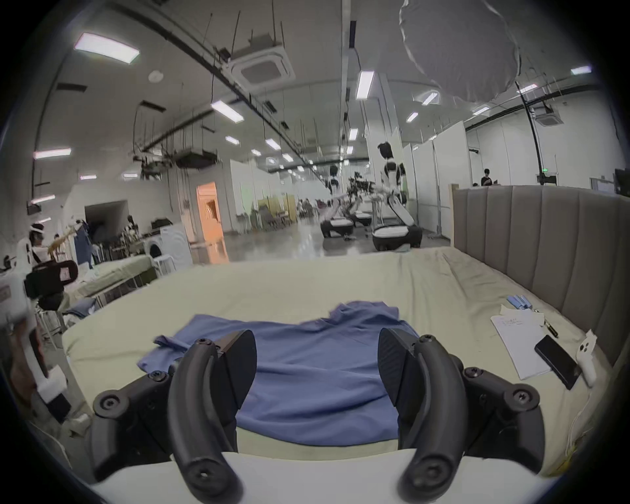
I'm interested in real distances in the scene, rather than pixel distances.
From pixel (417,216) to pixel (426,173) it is one hundred nine centimetres.
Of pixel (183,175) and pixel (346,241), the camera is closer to pixel (346,241).
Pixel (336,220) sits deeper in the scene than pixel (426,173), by one hundred six centimetres.
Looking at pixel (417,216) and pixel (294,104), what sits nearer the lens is pixel (417,216).
